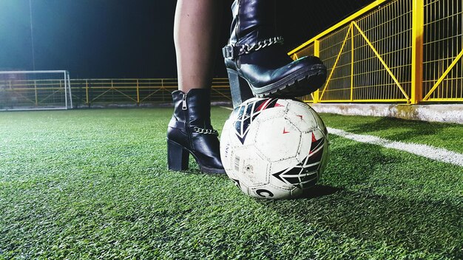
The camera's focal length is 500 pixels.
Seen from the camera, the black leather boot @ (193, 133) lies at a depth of 121.1 cm.
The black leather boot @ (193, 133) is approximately 11.9 cm in width.
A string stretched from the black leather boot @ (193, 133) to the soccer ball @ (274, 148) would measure 28.9 cm.
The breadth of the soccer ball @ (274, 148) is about 21.3 cm.
